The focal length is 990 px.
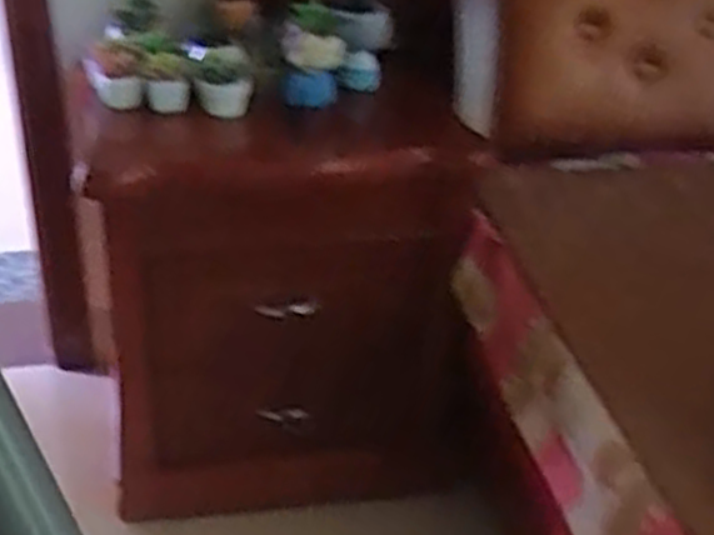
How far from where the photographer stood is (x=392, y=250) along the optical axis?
1.299m

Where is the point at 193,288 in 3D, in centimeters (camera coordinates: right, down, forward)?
(-22.6, 2.8, 134.7)

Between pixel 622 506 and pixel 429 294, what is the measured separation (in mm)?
421

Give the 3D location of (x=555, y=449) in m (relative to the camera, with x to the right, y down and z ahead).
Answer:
(0.211, 0.195, 1.076)

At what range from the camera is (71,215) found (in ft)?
5.233

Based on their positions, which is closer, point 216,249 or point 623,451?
point 623,451

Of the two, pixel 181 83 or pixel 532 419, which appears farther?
pixel 181 83

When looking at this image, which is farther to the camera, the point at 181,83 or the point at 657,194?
the point at 657,194

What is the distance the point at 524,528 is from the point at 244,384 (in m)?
0.430

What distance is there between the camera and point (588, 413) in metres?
1.047

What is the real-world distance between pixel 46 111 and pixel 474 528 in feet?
2.934

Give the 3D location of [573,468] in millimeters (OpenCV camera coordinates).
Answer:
(225, 211, 1056)

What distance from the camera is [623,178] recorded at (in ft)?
5.038

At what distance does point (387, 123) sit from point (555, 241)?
1.074 ft

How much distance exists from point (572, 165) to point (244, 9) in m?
0.554

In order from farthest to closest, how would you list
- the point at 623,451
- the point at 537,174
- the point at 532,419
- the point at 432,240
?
the point at 537,174
the point at 432,240
the point at 532,419
the point at 623,451

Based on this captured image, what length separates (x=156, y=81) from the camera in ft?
4.354

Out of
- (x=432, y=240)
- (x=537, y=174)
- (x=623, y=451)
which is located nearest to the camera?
(x=623, y=451)

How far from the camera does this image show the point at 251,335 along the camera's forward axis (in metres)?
1.375

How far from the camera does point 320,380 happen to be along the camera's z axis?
4.566 feet

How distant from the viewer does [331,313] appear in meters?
1.352

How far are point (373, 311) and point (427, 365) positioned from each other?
0.104 metres

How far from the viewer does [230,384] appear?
55.52 inches
